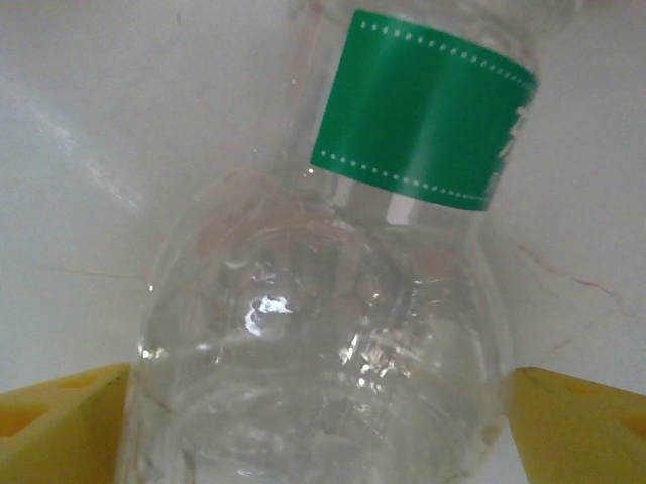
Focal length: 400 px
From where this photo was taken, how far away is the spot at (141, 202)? 0.096 metres
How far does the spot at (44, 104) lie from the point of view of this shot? 0.087 metres
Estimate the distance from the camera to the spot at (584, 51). 0.087 metres
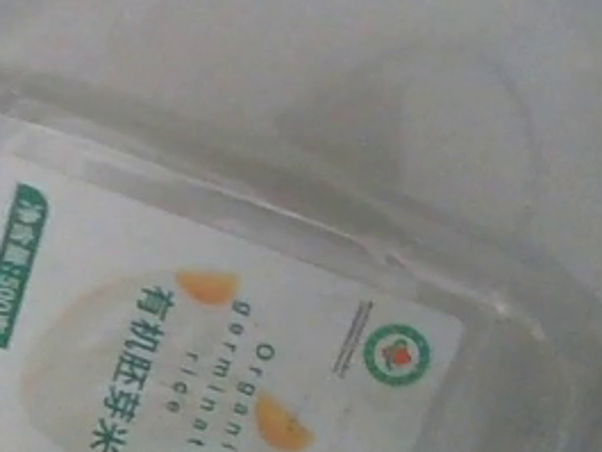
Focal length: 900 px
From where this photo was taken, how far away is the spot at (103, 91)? 0.202 metres
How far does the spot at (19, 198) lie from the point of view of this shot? 0.152 metres
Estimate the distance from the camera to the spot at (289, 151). 0.202 metres
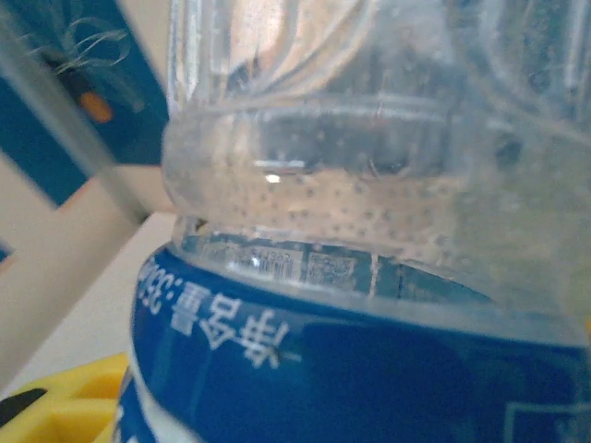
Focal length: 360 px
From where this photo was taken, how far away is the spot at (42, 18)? 0.552 metres
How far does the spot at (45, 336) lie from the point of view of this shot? 0.701 metres
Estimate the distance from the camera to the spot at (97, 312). 0.660 metres
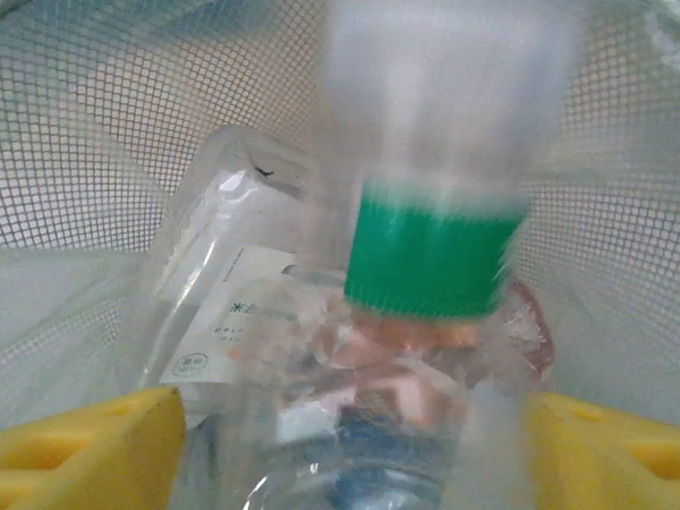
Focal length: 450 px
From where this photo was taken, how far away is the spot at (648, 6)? 0.124 metres
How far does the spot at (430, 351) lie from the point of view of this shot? 0.095 metres
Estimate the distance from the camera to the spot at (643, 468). 0.062 metres
